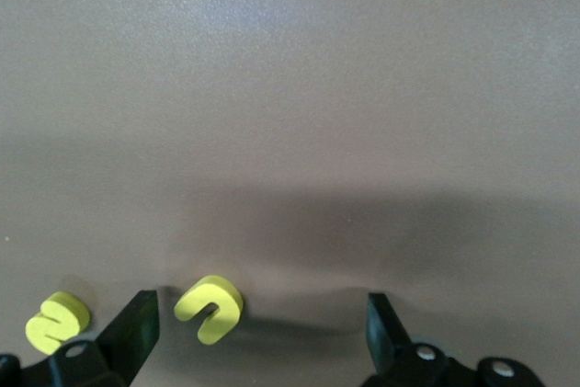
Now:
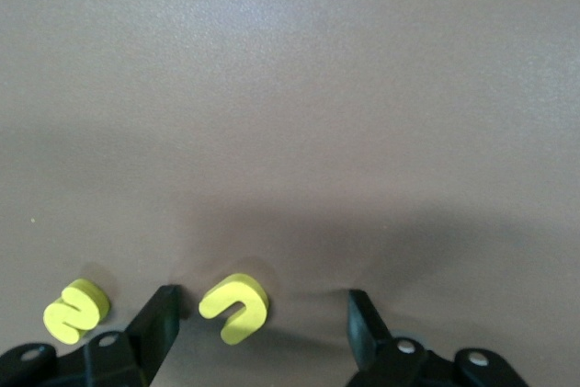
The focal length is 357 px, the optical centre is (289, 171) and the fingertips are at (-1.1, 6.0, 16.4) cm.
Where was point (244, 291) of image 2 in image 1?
[216, 292]
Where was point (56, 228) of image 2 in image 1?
[31, 244]
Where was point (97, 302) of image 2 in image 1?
[77, 313]
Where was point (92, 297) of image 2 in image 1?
[71, 309]
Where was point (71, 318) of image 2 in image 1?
[52, 330]
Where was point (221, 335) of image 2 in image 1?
[198, 336]
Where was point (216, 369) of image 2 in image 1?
[201, 367]
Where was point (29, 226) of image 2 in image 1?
[4, 244]
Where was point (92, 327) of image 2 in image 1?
[70, 337]
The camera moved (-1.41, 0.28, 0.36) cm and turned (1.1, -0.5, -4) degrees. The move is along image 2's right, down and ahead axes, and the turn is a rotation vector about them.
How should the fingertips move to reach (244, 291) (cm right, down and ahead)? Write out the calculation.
In image 1: (216, 292)
Lens distortion: small
Corrected for the turn = (216, 292) rotated by (-1.1, 0.5, 4) degrees = (210, 294)
Shift in x = 210 - 244 = -34 px
Pixels from centre = 210 - 289 = -79 px
Depth = (focal length * move right - pixels from centre * move ahead) / shift = (357 * (-1.41) - (-79) * 0.36) / (-34) = (-503.37 - (-28.44)) / (-34) = -474.93 / (-34) = 14.0 cm
Right of the camera = (x - centre x) * depth / focal length = (244 - 289) * 14.0 / 357 = -1.8 cm
Down from the camera = (y - centre y) * depth / focal length = (291 - 171) * 14.0 / 357 = 4.7 cm
Offset = (right, down, depth) - fingertips = (-1.8, 4.7, 14.0) - (-1.1, 6.0, 16.4) = (-0.7, -1.3, -2.4) cm
Between the fingers? maybe
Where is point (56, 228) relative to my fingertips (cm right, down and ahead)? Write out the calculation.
In image 1: (31, 244)
Lens distortion: small
Corrected for the turn = (31, 244) rotated by (-1.1, 0.5, 4) degrees = (30, 233)
Shift in x = 30 - 56 = -26 px
Pixels from centre = 30 - 289 = -259 px
Depth = (focal length * move right - pixels from centre * move ahead) / shift = (357 * (-1.41) - (-259) * 0.36) / (-26) = (-503.37 - (-93.24)) / (-26) = -410.13 / (-26) = 15.8 cm
Right of the camera = (x - centre x) * depth / focal length = (56 - 289) * 15.8 / 357 = -10.3 cm
Down from the camera = (y - centre y) * depth / focal length = (228 - 171) * 15.8 / 357 = 2.5 cm
Offset = (right, down, depth) - fingertips = (-10.3, 2.5, 15.8) - (-1.1, 6.0, 16.4) = (-9.2, -3.5, -0.6) cm
Between the fingers? no
